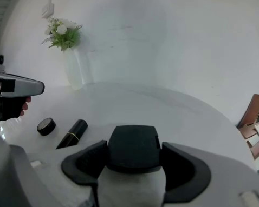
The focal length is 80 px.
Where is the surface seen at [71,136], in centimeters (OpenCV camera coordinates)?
(-10.1, 5.6, 12.1)

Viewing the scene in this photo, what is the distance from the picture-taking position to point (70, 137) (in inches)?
4.73

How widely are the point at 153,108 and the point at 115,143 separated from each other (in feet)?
0.442

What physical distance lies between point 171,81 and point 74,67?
48.4 centimetres

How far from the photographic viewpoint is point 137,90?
0.306 m

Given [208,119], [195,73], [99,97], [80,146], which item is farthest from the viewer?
[195,73]

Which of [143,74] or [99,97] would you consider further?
[143,74]

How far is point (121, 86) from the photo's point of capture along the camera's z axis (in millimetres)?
363

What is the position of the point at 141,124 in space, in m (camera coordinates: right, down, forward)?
(0.025, 0.043, 0.163)

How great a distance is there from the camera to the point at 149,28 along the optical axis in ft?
0.906

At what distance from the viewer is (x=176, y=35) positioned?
267 millimetres

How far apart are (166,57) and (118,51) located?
0.232 m

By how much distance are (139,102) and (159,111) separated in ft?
0.216

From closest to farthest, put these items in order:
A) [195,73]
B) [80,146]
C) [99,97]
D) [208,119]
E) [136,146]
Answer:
[80,146]
[136,146]
[208,119]
[99,97]
[195,73]

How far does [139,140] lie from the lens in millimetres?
109

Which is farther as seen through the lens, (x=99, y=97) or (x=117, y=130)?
(x=99, y=97)

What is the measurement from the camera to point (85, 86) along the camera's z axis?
0.429m

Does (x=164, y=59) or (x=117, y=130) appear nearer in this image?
(x=117, y=130)

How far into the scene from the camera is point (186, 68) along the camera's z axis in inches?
13.12

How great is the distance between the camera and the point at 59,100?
305 mm

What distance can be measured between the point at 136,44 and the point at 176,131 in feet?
1.241

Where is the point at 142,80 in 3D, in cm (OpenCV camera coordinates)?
(6.8, -11.8, 40.7)

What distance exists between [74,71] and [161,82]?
43.3 cm
